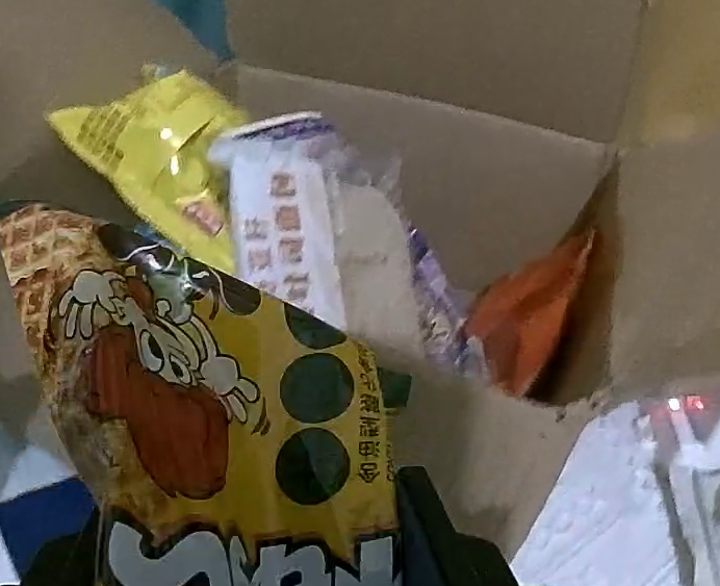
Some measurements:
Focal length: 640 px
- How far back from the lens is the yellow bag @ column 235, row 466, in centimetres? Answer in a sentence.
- From the lens, the yellow bag @ column 235, row 466 is about 9.4 centimetres away.
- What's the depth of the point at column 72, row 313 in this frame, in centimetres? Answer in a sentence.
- Relative to the camera, the point at column 72, row 313 sits at a depth of 9.9 centimetres.
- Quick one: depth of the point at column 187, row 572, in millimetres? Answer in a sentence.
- From where the picture was taken, the point at column 187, row 572 is about 79 millimetres away.
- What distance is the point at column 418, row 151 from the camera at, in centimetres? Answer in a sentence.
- Looking through the camera, the point at column 418, row 151 is about 40.8 centimetres away.
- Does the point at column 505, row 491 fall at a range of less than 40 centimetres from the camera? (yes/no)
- Yes
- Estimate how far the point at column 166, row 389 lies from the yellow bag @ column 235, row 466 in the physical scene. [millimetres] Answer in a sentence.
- In the real scene, the yellow bag @ column 235, row 466 and the point at column 166, row 389 are separated by 16 millimetres, point to point.
